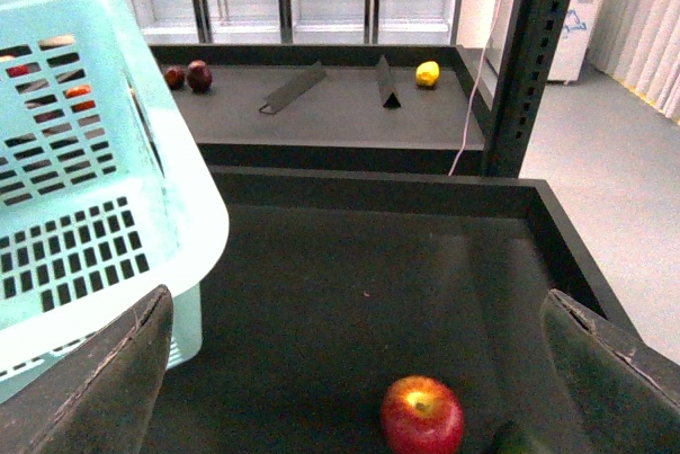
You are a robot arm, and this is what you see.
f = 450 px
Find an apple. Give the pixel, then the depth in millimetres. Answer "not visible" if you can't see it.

x=421, y=419, 428 mm

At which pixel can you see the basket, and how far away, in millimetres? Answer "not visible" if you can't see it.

x=73, y=153, 420 mm

